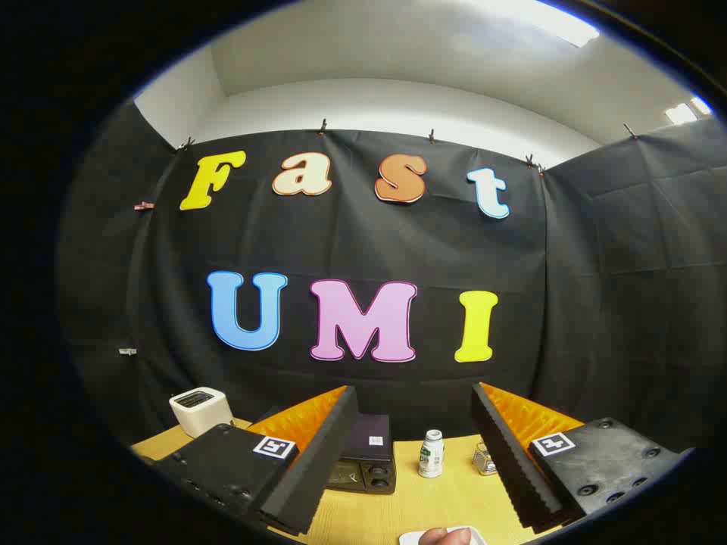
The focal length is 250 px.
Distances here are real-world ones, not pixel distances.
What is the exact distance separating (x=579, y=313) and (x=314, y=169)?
1322mm

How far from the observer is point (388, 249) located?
89.1cm

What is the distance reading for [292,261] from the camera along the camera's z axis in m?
0.880

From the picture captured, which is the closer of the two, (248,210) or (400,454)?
(400,454)

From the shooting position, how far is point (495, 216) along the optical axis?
938 millimetres

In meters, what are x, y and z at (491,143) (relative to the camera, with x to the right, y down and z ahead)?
(0.697, -0.903, 1.141)

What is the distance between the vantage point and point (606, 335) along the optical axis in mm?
581

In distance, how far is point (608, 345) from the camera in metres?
0.561

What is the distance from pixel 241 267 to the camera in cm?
87.5

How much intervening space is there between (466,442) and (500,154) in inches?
60.24

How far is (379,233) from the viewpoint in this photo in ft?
2.962

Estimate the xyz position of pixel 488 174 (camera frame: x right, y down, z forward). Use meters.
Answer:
(0.567, -0.552, 0.989)

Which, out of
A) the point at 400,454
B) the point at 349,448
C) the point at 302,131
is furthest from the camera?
the point at 302,131

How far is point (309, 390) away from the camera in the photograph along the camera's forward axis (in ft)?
2.559

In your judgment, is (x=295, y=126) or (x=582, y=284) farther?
(x=295, y=126)

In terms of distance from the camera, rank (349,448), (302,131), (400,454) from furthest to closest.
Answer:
1. (302,131)
2. (400,454)
3. (349,448)

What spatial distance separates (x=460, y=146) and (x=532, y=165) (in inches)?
18.35

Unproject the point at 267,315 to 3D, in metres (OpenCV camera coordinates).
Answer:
(-0.351, 0.168, 0.838)

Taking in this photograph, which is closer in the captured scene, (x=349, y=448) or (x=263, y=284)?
(x=349, y=448)

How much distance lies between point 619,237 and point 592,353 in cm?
58.6

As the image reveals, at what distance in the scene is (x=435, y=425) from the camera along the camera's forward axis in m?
0.744

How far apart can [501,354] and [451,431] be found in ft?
1.370

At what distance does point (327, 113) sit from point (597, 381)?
2075 millimetres
